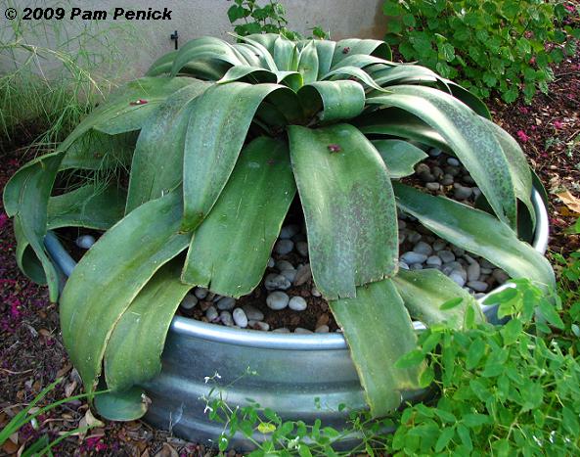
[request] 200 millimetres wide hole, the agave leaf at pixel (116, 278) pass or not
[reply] yes
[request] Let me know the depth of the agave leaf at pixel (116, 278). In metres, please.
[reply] approximately 1.795 metres
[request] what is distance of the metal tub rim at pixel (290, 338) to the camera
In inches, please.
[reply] approximately 67.0 inches
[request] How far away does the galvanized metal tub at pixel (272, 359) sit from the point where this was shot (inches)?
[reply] approximately 68.1 inches
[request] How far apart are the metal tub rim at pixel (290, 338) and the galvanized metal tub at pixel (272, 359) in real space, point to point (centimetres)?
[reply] approximately 6.0 centimetres
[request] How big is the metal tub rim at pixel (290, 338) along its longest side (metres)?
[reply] approximately 0.844 metres
